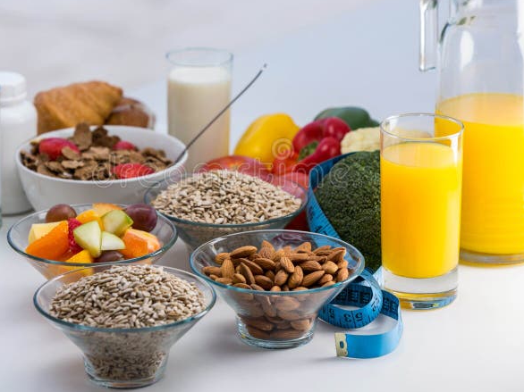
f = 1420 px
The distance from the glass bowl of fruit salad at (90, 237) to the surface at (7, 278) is 4.7 in.
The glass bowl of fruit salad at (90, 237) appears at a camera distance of 41.0 in.
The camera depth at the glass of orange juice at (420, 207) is 40.7 in.
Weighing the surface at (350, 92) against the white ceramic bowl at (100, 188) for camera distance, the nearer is the white ceramic bowl at (100, 188).
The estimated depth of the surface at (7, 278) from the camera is 44.4 in.
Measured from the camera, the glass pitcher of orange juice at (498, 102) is 43.4 in away.
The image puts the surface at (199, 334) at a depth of 40.9 in.
